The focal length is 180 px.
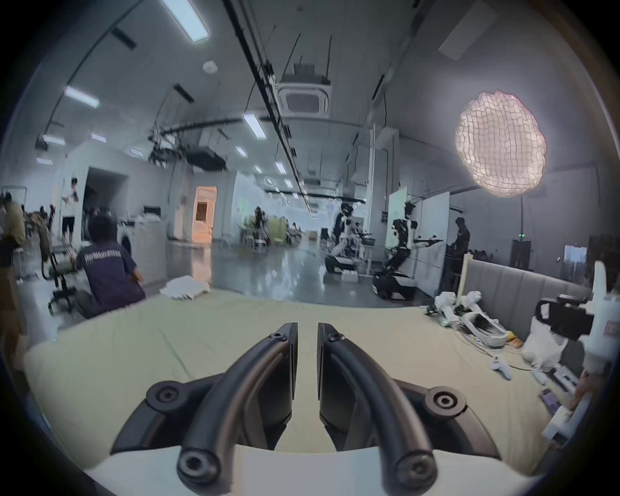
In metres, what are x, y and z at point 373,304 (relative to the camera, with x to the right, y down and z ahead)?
(0.856, 0.771, 2.335)

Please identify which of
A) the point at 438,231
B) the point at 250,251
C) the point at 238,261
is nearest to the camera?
the point at 438,231

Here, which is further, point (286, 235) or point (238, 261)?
point (286, 235)

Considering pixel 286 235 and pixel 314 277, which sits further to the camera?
pixel 286 235

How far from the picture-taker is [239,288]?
8.346 feet

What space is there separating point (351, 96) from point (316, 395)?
592.3 cm

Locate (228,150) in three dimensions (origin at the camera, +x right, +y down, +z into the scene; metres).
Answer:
(-3.208, -3.863, 6.072)

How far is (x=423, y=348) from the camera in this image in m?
0.574

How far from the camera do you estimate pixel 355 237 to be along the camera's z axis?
13.241ft

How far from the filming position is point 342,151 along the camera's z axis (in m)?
6.782

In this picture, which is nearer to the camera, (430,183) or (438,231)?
(438,231)

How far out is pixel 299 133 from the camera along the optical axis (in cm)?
605.7

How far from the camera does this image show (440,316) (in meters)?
0.883

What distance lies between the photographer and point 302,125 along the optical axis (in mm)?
5618

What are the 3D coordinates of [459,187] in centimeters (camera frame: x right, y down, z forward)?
(649.0, -267.7, 594.3)

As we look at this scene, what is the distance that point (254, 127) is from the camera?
3778 millimetres

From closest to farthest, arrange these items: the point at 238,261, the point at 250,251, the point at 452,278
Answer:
the point at 452,278, the point at 238,261, the point at 250,251

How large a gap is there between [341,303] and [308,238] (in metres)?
4.639

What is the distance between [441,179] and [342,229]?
561.0cm

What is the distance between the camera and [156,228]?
5.921ft

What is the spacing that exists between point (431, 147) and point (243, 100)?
6.610m

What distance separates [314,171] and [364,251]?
487.7 cm

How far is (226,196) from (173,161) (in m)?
2.747
